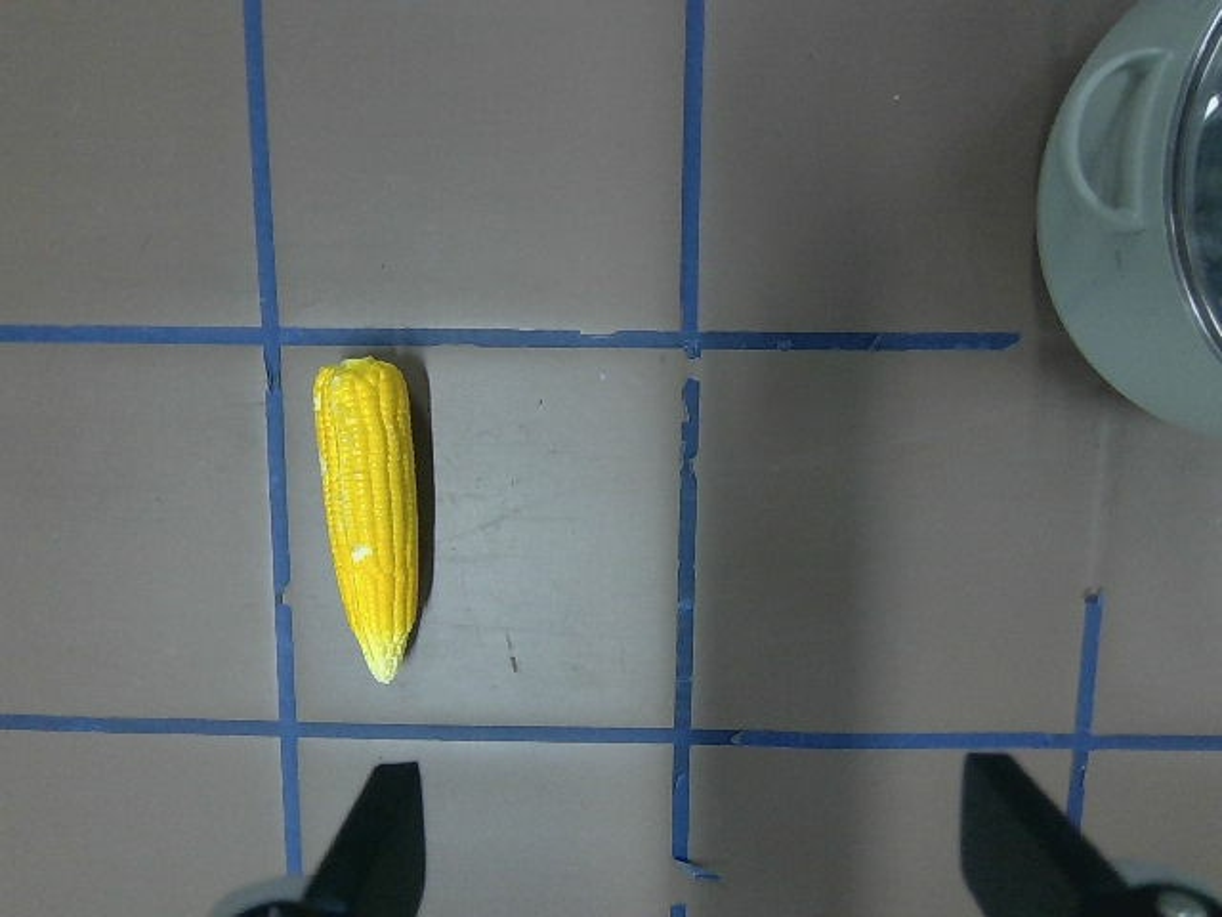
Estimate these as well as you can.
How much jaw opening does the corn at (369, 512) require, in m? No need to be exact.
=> Best guess: 0.05m.
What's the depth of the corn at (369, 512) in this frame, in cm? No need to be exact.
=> Depth: 48cm.
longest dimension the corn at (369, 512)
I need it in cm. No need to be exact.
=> Roughly 18cm at its longest.
